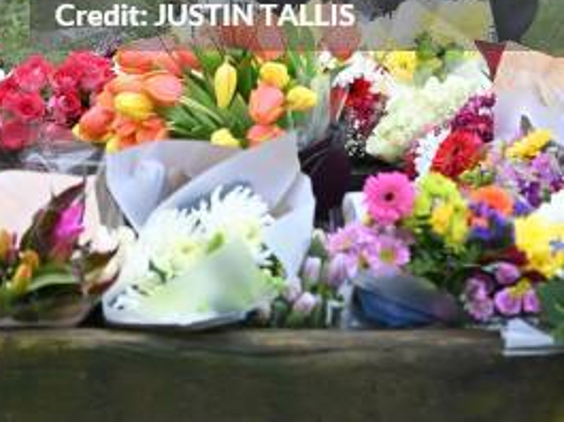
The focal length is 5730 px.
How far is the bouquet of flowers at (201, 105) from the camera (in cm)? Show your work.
Endpoints: (83, 112), (329, 112)
True size ≈ 37.2 cm
Size in the image = 329 - 83 = 246 px
Distance = focal length * true size / size in the image = 5730 * 37.2 / 246 = 866.5 cm
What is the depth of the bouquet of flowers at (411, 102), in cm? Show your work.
Endpoints: (330, 95), (490, 94)
True size ≈ 25.4 cm
Size in the image = sqrt((490 - 330)^2 + (95 - 94)^2) = 160 px
Distance = focal length * true size / size in the image = 5730 * 25.4 / 160 = 909.6 cm
